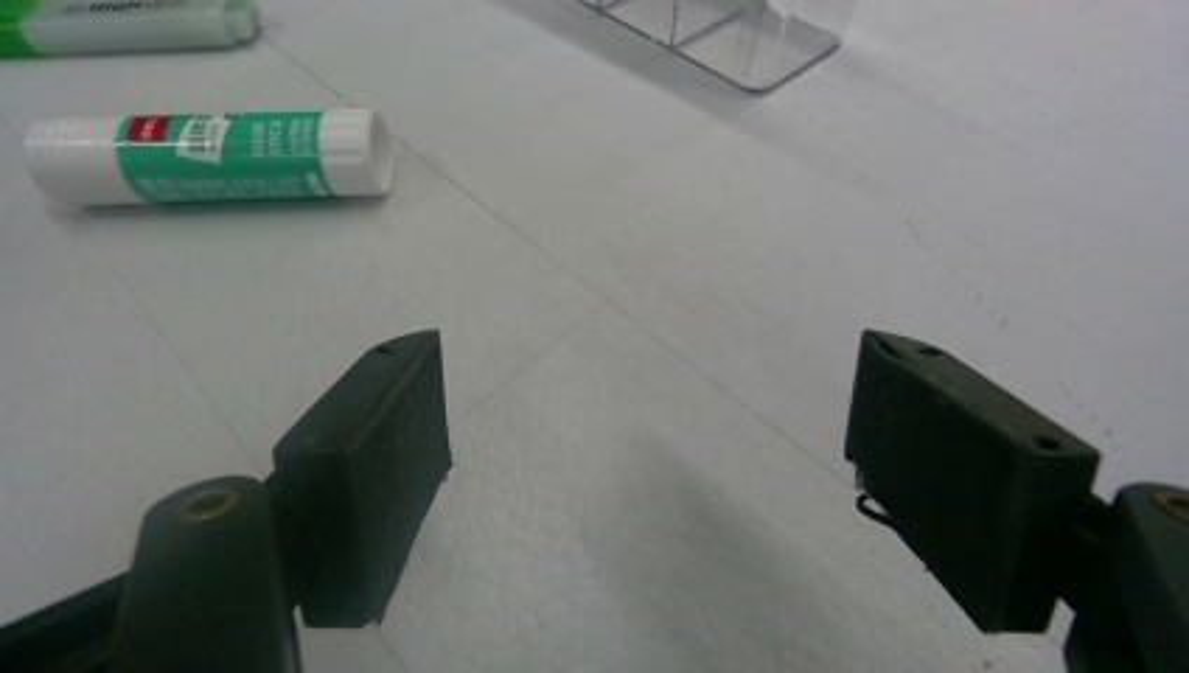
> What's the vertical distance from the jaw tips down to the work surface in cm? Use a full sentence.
The tool tip's height over the work surface is 3.5 cm.
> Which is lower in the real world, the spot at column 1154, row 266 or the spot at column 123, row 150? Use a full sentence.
The one that's lower is the spot at column 1154, row 266.
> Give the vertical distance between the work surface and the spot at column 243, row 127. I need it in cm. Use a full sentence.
Measured up from the work surface, the spot at column 243, row 127 is at 2.5 cm.
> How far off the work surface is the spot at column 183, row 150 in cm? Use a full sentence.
Measured up from the work surface, the spot at column 183, row 150 is at 2.2 cm.
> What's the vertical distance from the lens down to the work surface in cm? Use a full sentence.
The lens's height over the work surface is 13.2 cm.
